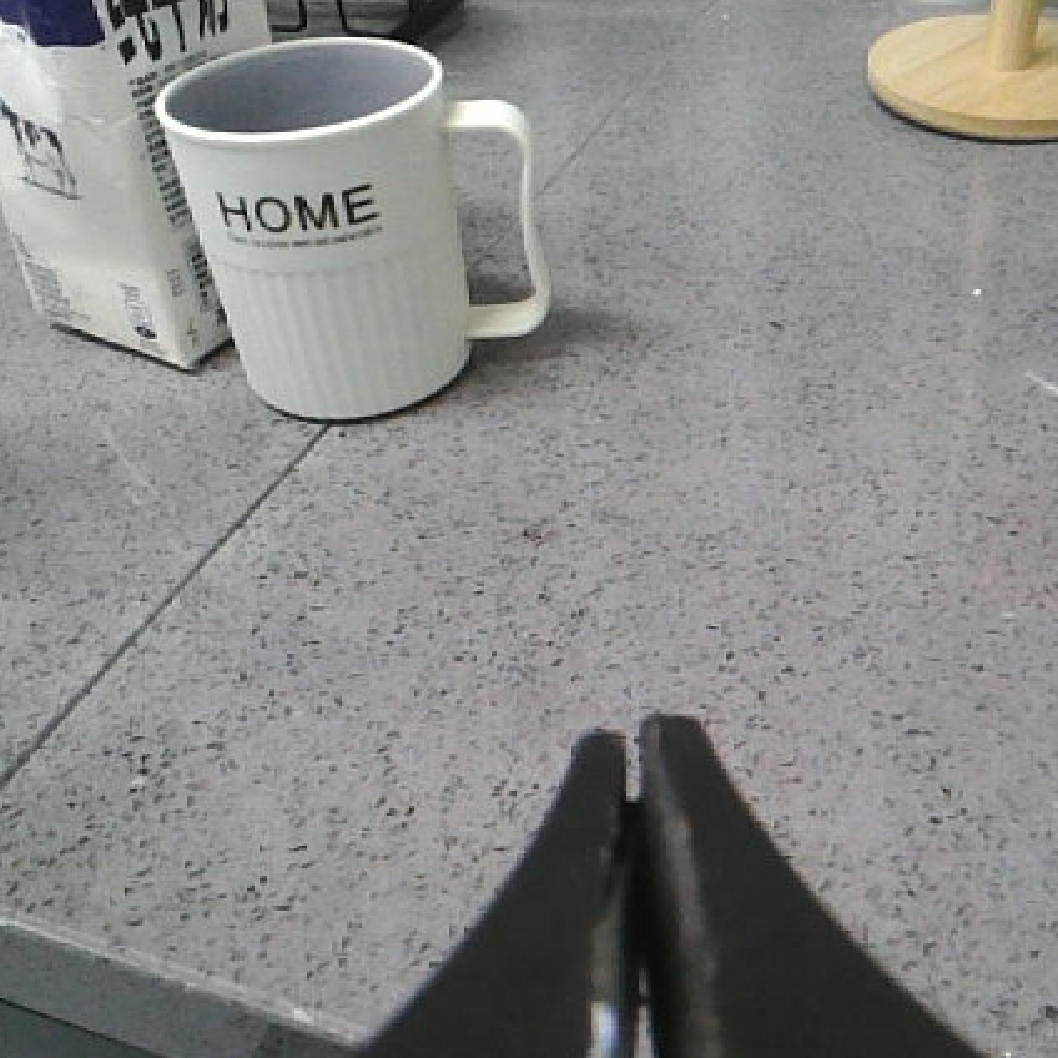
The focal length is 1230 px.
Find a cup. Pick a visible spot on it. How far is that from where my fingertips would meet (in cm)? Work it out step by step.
Where the fingertips would meet: pixel (650, 817), depth ~ 11.7 cm
Cup: pixel (313, 140), depth ~ 33.0 cm
Forward = object depth - fingertip depth = 33.0 - 11.7 = 21.3 cm
Right of the fingertips ~ -8.5 cm
Down from the fingertips ~ -12.3 cm
Straight-line distance = sqrt(forward**2 + right**2 + down**2) = sqrt(21.3**2 + (-8.5)**2 + (-12.3)**2) = 26.0 cm
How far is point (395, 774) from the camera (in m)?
0.281
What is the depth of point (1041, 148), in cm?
53.0
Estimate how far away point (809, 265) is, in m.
0.461
